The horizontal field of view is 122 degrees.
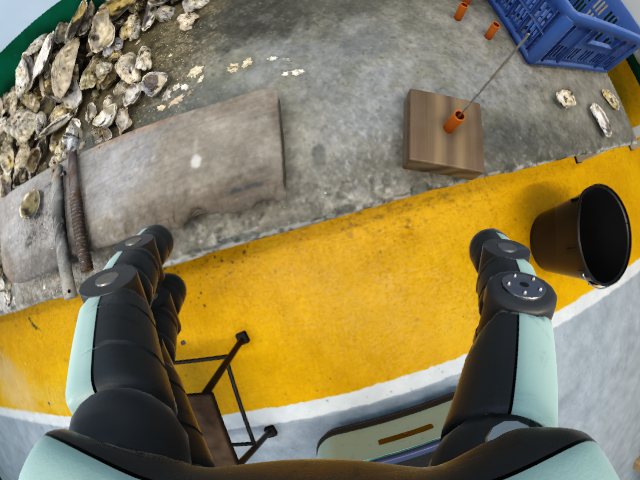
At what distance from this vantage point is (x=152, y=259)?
0.376 feet

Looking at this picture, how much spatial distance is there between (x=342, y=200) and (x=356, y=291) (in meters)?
0.463

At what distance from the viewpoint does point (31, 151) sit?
0.394 m

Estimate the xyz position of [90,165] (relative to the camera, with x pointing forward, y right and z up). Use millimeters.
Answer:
(368, -364, 118)

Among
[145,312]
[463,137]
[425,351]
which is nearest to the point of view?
[145,312]

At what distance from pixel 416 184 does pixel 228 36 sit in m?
0.403

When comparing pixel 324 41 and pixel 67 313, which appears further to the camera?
pixel 67 313

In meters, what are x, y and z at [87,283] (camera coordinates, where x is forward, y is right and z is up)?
(0.081, -0.080, -0.015)

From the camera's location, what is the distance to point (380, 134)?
0.400 meters

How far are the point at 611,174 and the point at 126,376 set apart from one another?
59.31 inches

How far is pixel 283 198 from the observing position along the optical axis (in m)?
0.364

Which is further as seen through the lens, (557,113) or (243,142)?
(557,113)

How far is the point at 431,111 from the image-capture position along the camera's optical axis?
36.0 centimetres

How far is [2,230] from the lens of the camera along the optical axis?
368 mm

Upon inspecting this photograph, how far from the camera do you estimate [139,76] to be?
0.409 metres

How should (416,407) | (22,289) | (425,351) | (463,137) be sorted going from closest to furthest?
(463,137)
(22,289)
(416,407)
(425,351)

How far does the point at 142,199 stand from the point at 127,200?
28mm

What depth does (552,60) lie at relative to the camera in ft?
1.253

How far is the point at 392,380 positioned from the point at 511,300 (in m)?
0.819

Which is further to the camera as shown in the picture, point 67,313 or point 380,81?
point 67,313

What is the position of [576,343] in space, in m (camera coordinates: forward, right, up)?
(0.769, 0.940, -0.379)

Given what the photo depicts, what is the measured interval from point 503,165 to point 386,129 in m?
0.192

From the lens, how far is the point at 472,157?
35.4cm
